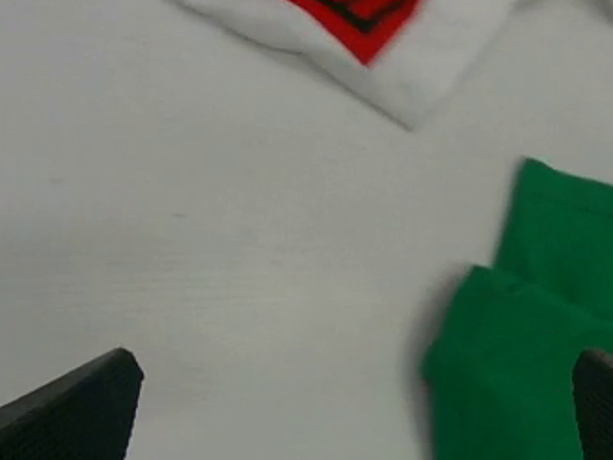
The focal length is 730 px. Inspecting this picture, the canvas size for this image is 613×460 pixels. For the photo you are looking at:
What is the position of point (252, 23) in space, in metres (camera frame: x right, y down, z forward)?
(-0.025, -0.099, 0.362)

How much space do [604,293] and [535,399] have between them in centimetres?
10.5

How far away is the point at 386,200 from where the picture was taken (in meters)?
0.38

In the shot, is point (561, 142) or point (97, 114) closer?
point (97, 114)

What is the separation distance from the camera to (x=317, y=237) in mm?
358

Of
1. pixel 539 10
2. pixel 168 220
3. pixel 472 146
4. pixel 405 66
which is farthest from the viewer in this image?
pixel 539 10

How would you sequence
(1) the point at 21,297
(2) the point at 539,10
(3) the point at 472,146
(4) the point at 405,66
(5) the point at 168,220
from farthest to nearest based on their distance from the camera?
(2) the point at 539,10, (3) the point at 472,146, (4) the point at 405,66, (5) the point at 168,220, (1) the point at 21,297

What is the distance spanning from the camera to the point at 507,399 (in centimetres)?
32.6

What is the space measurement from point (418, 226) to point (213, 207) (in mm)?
107

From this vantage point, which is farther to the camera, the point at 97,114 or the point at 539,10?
the point at 539,10

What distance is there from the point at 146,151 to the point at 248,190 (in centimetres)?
4.9

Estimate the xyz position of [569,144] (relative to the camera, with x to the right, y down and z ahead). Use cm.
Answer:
(15.7, -5.1, 42.5)

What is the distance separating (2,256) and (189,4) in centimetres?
14.4

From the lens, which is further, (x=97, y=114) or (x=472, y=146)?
(x=472, y=146)

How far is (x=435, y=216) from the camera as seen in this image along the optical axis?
1.255 ft

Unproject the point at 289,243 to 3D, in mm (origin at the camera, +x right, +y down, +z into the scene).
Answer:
(-7, 7, 353)

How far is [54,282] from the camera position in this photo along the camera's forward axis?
12.39 inches

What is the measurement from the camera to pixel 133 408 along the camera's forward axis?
153 millimetres

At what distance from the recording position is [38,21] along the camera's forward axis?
33.8cm

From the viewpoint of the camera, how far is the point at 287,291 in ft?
1.14

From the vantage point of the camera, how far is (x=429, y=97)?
377 mm

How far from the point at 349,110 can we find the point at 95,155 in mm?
127

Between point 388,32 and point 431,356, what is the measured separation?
162mm
